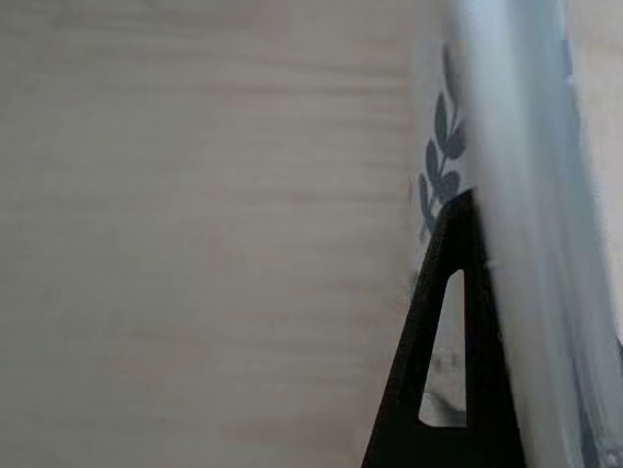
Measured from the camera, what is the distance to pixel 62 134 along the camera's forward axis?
0.833 feet

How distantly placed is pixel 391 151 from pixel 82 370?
0.371 feet

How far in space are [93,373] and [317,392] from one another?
65 mm

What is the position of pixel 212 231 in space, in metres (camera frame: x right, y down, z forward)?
(-0.029, -0.001, 0.230)

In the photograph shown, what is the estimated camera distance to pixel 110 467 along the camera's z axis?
0.671ft

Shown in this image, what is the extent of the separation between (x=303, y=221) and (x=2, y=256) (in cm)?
9.3

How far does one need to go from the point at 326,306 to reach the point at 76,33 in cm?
14.0

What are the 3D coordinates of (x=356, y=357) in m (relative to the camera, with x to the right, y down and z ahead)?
(0.014, 0.035, 0.206)

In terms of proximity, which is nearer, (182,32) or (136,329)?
(136,329)

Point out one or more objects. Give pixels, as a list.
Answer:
- bag (547, 290)

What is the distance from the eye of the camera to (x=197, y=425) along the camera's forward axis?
0.20m

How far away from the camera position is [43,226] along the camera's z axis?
0.789 feet

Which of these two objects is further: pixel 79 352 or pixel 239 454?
pixel 79 352

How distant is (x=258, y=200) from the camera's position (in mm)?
232

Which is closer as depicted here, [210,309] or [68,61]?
[210,309]

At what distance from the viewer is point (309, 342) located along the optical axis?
8.25 inches

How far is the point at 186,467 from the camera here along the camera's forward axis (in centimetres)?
20.1

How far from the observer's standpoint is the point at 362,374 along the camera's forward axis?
0.668 ft
